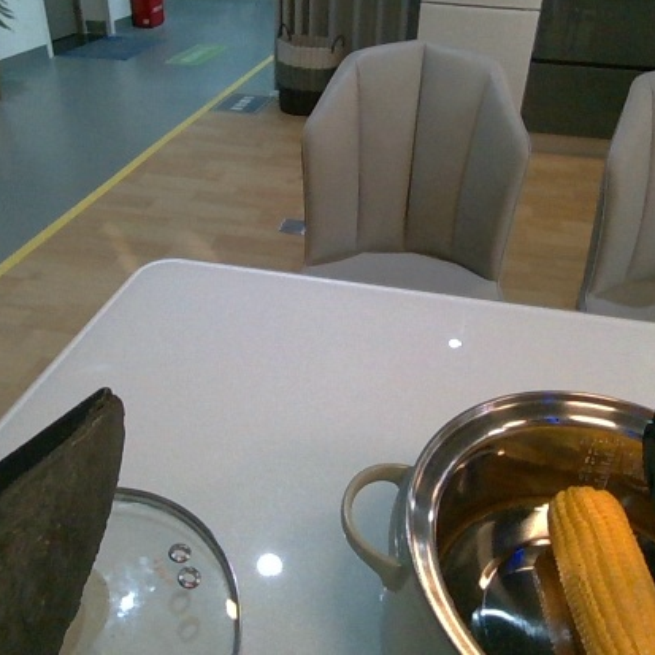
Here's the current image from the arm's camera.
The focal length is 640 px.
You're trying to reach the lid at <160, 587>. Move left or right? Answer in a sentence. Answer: Relative to the gripper, the lid at <160, 587> is on the left.
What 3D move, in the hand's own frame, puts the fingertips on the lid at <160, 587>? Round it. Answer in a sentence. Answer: In the end effector's own frame, reaching the lid at <160, 587> takes a move of 5 inches left, 14 inches down and 8 inches forward.
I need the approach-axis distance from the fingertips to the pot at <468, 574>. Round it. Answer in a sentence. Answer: Ignoring sideways offset, the pot at <468, 574> is ahead of the fingertips along the tool axis by 7 inches.
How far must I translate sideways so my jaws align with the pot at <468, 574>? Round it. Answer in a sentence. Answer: Relative to the jaws, the side-to-side position of the pot at <468, 574> is 3 inches right.
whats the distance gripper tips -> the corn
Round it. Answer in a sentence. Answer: Right now, the corn is 12 inches from the gripper tips.
